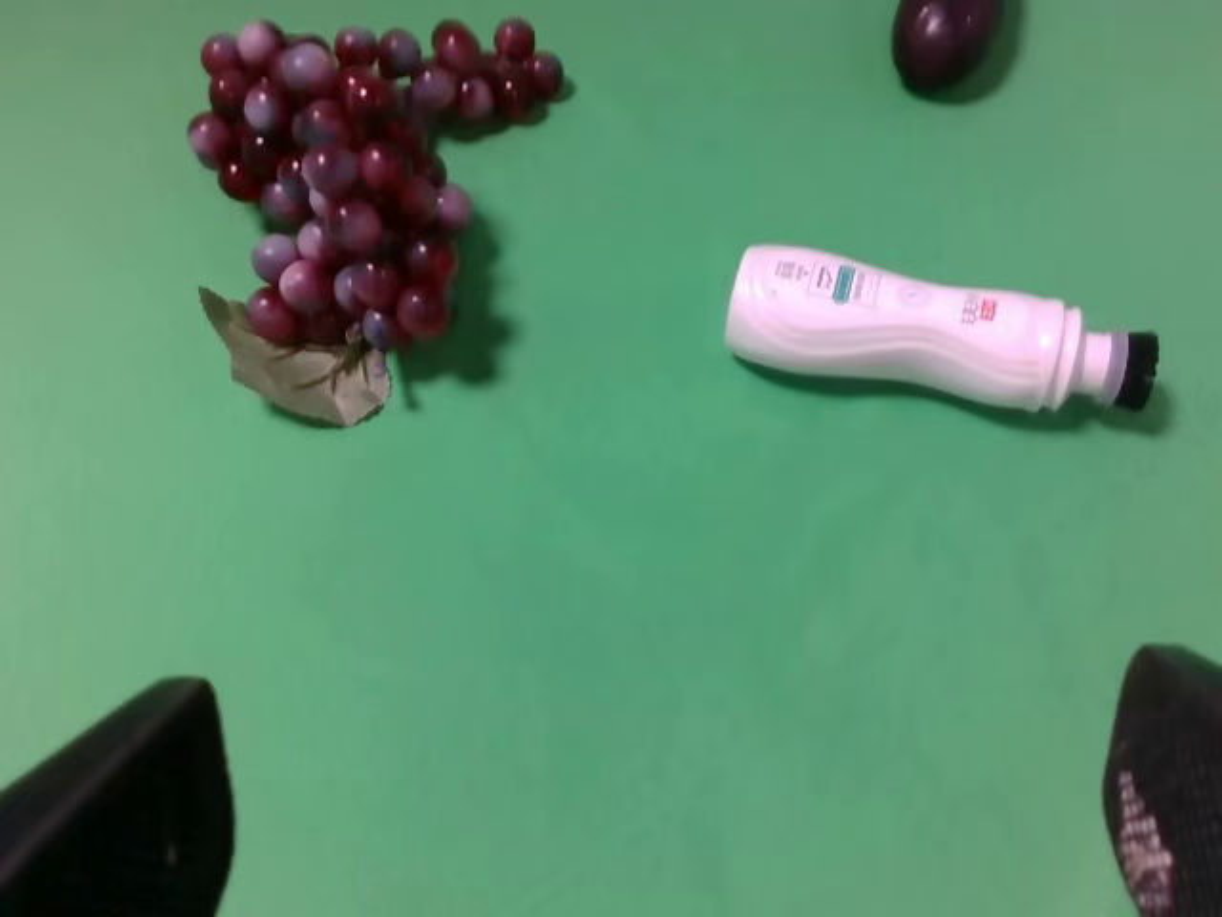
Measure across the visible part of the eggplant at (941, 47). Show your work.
Actual size ≈ 3.5 cm
Edge pixels: (892, 47), (988, 47)
Apparent size = 988 - 892 = 96 px
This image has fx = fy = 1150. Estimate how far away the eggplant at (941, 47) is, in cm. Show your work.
Distance = focal length × actual size / apparent size = 1150 × 3.5 / 96 = 41.9 cm
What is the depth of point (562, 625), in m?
0.341
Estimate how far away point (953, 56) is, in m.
0.430
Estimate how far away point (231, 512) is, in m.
0.357
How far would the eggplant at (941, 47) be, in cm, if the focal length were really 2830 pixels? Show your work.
Distance = focal length × actual size / apparent size = 2830 × 3.5 / 96 = 103.2 cm
